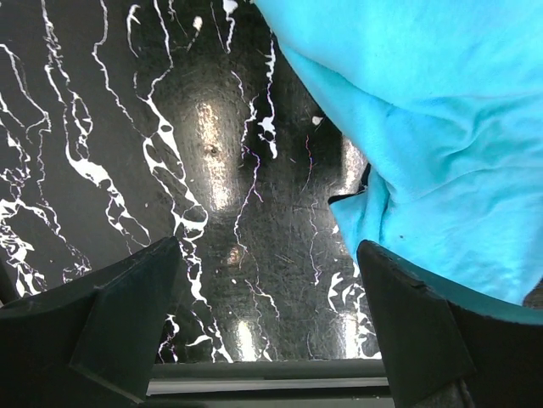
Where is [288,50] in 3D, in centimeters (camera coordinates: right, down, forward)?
(0.9, -8.6, 18.2)

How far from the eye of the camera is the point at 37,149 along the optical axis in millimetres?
224

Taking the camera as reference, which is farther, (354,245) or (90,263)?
(90,263)

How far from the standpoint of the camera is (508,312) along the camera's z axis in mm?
74

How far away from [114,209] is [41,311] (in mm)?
184

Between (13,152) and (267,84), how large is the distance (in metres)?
0.181

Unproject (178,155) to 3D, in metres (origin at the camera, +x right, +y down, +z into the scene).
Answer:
(-0.063, -0.034, 0.221)

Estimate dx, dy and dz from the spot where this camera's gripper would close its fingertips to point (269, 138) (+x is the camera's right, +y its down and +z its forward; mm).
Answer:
(0, -64, 64)

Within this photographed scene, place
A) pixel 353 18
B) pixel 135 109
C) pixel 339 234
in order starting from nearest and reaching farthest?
1. pixel 353 18
2. pixel 135 109
3. pixel 339 234

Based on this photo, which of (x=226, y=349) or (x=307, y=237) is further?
(x=226, y=349)

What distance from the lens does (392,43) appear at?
16.2 centimetres

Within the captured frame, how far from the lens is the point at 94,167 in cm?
22.7

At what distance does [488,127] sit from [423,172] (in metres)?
0.045

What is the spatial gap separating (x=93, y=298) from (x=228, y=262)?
0.168m

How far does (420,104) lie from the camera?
179mm

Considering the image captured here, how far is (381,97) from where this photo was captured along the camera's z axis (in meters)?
0.179

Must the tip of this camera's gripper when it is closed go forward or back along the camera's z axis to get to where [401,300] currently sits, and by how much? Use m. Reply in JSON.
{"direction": "back", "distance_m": 0.044}

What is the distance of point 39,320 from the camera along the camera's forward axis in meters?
0.061

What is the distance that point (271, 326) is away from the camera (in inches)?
10.49

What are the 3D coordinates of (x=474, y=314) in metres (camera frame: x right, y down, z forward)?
(0.044, 0.023, 0.071)

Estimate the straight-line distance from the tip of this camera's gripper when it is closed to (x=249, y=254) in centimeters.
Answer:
9.8

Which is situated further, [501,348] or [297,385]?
[297,385]

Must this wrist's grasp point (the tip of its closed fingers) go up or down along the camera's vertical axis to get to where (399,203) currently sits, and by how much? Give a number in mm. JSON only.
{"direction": "up", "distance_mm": 21}

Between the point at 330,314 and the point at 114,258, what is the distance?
0.172 metres

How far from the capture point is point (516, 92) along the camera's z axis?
0.566 feet

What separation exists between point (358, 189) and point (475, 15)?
11.1cm

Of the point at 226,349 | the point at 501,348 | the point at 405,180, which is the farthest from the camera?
the point at 226,349
